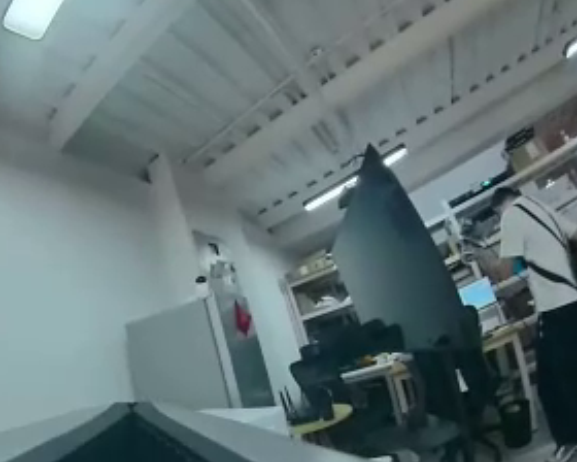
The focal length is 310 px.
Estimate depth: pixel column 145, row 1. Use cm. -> Looks like 139.7 cm.
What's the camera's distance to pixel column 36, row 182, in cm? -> 143.3 cm from the camera.
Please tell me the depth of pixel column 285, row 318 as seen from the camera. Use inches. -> Pixel column 285, row 318 sits about 149.1 in away.
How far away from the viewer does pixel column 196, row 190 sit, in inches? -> That's 108.2 in.
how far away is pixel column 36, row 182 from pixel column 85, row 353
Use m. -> The distance is about 1.103 m.
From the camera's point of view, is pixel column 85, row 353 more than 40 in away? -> yes
